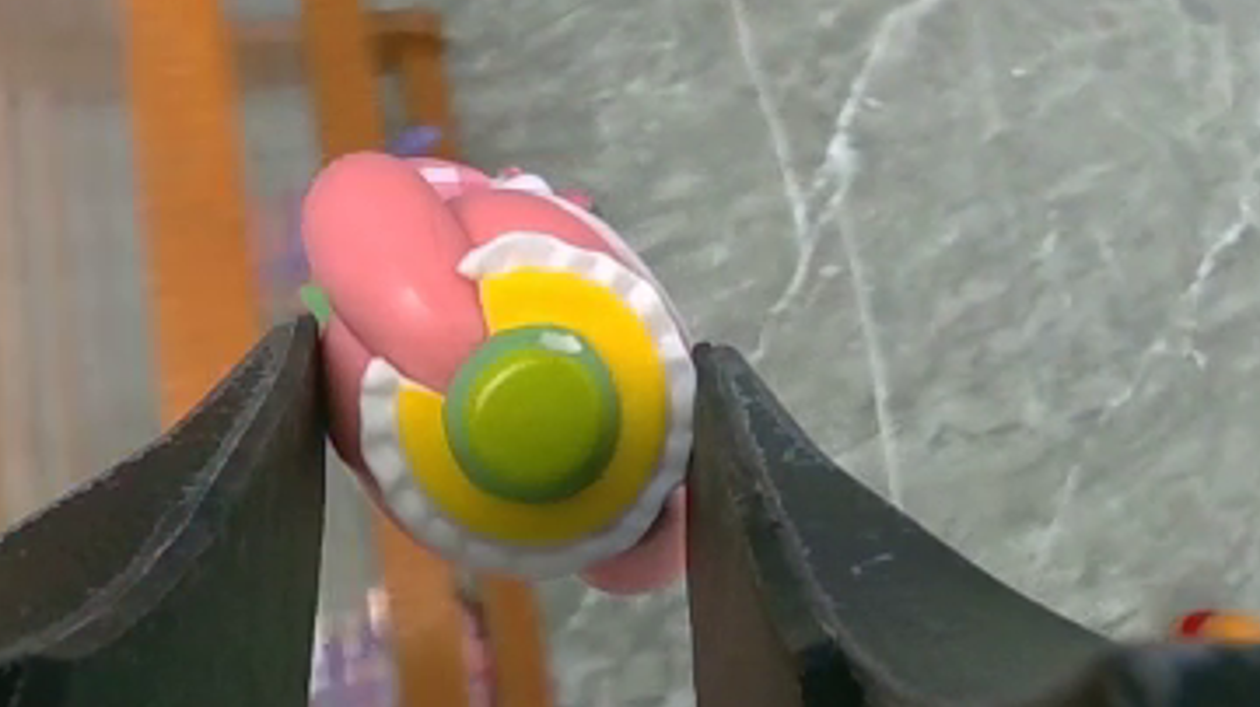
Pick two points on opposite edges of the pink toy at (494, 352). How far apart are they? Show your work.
Physical span ≈ 4.0 cm
Endpoints: (480, 567), (506, 176)
Span in the image = sqrt((506 - 480)^2 + (567 - 176)^2) = 392 px
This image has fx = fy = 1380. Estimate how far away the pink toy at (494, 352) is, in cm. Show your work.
Distance = focal length * physical span / span in the image = 1380 * 4.0 / 392 = 14.1 cm
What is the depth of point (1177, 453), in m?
0.599
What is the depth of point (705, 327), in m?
0.580
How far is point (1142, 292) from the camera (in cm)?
62.1
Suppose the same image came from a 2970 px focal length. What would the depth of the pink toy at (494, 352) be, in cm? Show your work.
Distance = focal length * physical span / span in the image = 2970 * 4.0 / 392 = 30.3 cm
